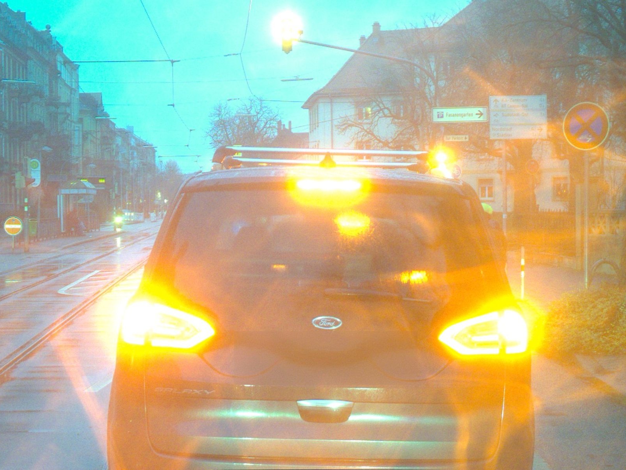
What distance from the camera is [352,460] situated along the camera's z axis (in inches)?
201

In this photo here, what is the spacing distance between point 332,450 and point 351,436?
10 cm

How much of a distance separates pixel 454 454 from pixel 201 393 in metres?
1.01

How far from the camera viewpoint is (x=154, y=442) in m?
5.21

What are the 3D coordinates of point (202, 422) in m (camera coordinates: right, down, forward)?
(-0.43, 0.72, 5.19)

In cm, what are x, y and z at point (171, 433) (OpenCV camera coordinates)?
(-54, 76, 516)

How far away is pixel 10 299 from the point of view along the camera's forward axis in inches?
1840

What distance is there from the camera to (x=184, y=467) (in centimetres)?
520

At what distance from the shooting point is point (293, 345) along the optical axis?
5.18 metres

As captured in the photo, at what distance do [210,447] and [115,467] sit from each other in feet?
1.24

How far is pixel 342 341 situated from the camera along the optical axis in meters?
5.19

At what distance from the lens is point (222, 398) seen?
17.0ft

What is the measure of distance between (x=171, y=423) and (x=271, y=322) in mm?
546

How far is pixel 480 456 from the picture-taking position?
5132 mm

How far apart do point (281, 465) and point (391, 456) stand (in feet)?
1.38

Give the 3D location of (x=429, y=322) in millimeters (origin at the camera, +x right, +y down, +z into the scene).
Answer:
(453, 338, 5203)

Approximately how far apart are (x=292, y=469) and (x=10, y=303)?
141ft

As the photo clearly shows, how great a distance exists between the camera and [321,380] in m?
5.15
